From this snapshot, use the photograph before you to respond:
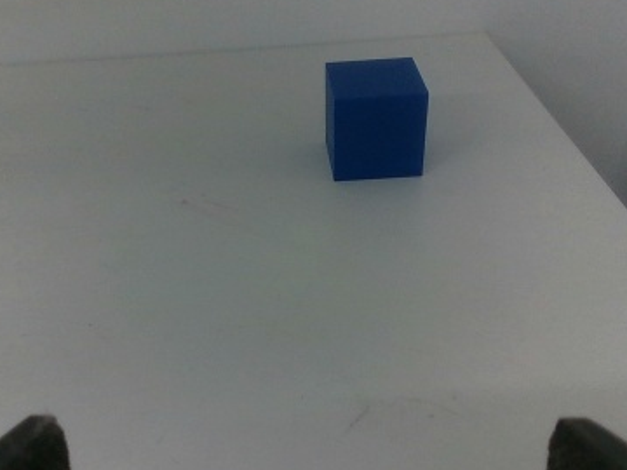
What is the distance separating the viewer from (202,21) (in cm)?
61.6

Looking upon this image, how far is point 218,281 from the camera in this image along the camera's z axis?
376 mm

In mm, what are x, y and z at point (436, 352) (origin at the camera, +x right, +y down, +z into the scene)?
(51, 49, 333)

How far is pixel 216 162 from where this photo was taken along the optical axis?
0.475m

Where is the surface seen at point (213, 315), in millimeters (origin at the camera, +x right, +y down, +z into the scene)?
(-46, 37, 355)

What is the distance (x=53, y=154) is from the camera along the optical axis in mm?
491

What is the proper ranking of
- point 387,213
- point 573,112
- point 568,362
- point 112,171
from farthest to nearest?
point 573,112 > point 112,171 > point 387,213 > point 568,362

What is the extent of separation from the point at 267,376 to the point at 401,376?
0.054 metres

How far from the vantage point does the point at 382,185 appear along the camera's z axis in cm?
44.9

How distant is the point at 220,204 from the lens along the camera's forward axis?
436 mm

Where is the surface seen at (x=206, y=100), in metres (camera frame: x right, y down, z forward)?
(-0.075, -0.095, 0.552)

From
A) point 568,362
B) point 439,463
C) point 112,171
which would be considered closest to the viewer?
point 439,463

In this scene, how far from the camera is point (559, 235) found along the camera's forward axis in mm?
403

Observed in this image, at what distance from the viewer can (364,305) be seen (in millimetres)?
359

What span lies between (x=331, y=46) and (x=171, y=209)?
260 mm

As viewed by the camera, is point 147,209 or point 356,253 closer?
point 356,253

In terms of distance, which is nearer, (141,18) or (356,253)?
(356,253)

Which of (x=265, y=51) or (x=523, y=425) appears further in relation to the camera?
(x=265, y=51)

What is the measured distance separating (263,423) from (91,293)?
0.396 ft

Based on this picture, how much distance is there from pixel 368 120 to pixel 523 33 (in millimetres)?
275

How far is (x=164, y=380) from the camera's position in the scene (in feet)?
1.049

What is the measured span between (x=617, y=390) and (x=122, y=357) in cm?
20.0

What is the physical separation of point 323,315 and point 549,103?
412 millimetres
